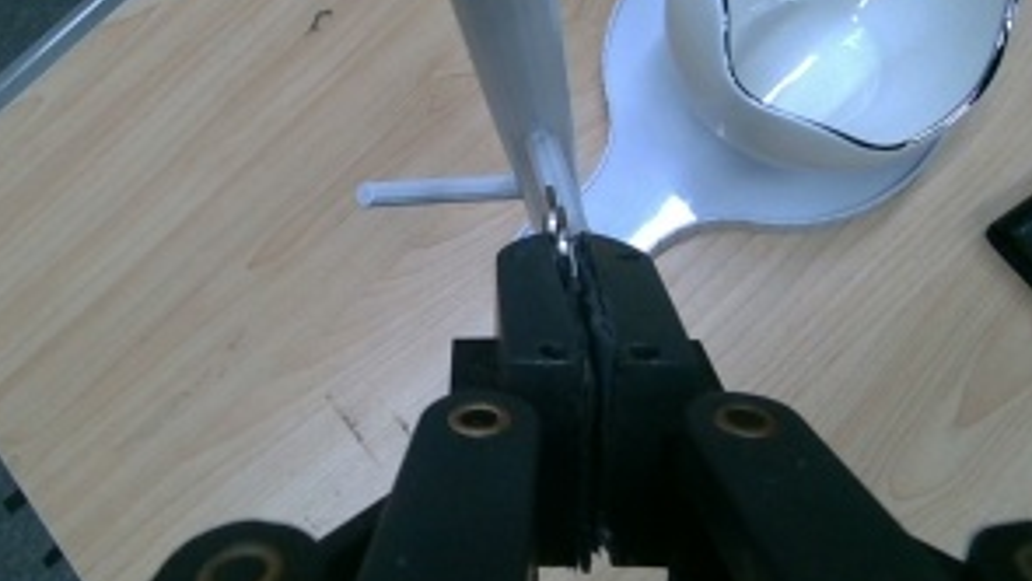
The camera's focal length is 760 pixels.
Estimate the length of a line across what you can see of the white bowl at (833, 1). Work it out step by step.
True span ~ 13.7 cm
Edge pixels: (666, 1), (1016, 1)
Span in the image = 1016 - 666 = 350 px
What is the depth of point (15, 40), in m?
1.164
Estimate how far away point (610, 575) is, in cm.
33.5
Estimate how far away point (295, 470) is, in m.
0.365
